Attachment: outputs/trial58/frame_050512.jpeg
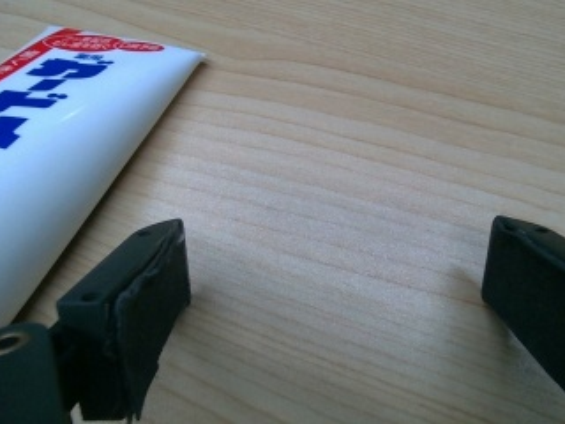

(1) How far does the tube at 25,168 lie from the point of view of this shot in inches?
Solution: 3.8 inches
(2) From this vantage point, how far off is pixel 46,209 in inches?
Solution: 3.9 inches
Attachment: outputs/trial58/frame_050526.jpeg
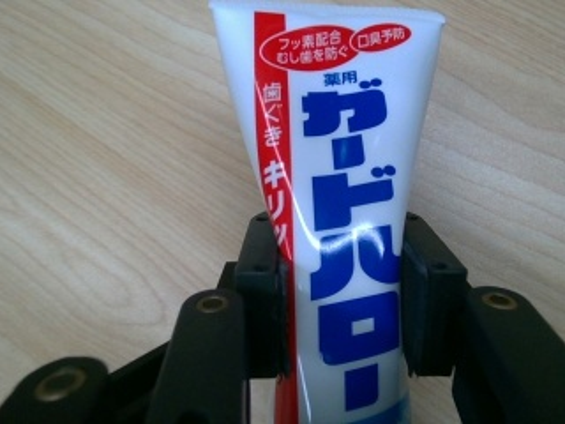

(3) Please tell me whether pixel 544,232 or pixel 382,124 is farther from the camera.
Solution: Pixel 544,232
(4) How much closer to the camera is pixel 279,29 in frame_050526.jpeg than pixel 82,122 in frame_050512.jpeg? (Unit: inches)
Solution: 1.4 inches
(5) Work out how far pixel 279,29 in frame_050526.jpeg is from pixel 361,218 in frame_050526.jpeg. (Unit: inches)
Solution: 1.6 inches
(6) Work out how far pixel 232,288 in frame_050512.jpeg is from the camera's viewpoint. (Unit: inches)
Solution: 4.2 inches
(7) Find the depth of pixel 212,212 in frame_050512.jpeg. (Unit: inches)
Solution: 4.7 inches
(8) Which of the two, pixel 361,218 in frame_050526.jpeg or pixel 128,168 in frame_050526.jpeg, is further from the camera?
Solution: Pixel 128,168 in frame_050526.jpeg
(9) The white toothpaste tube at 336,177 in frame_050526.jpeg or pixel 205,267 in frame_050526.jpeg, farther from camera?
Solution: Pixel 205,267 in frame_050526.jpeg
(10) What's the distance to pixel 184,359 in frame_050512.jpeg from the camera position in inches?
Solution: 3.9 inches
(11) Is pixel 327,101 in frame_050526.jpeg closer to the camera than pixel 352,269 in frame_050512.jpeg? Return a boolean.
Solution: True
